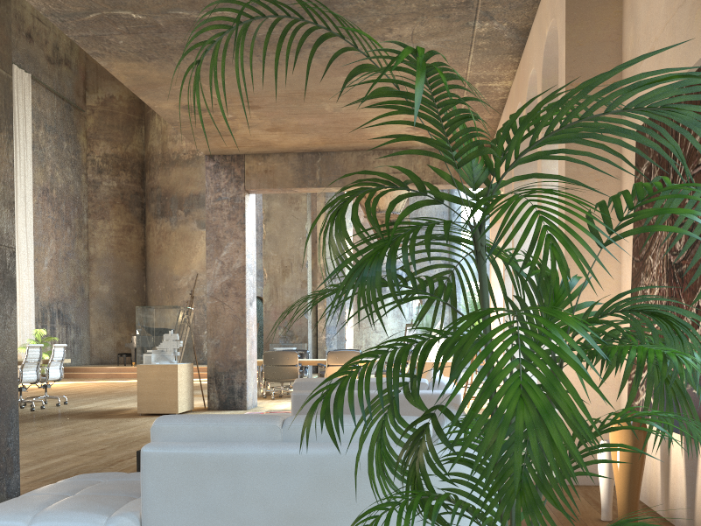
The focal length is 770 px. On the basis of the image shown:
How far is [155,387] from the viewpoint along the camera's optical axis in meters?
10.7

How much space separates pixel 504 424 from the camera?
1345 millimetres

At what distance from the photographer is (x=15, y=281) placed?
16.7ft

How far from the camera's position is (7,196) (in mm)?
5069

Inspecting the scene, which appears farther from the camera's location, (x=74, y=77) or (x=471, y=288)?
(x=74, y=77)

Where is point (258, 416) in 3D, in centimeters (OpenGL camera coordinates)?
(-36, -60, -297)

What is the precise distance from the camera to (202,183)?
25.8 metres

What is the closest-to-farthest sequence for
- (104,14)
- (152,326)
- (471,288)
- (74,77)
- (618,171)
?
(471,288), (618,171), (104,14), (74,77), (152,326)

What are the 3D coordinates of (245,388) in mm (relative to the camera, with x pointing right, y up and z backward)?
(-1590, -1888, -11504)

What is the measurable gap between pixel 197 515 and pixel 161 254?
2417 cm

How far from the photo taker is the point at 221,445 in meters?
2.82

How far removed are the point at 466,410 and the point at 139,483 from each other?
327 inches

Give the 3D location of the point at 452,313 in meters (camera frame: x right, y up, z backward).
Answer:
(0.33, -0.17, -2.50)

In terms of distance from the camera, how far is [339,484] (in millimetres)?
2730

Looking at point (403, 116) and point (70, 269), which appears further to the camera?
point (70, 269)

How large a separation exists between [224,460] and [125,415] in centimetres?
856

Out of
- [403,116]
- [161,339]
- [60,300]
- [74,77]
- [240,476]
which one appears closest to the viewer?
[240,476]

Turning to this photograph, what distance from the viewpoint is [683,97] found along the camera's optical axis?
1.70 metres

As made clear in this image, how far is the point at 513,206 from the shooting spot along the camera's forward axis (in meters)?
1.64

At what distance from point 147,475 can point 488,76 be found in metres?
6.78

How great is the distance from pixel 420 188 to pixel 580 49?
157 inches

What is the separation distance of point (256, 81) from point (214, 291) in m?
3.96

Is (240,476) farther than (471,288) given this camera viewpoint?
Yes
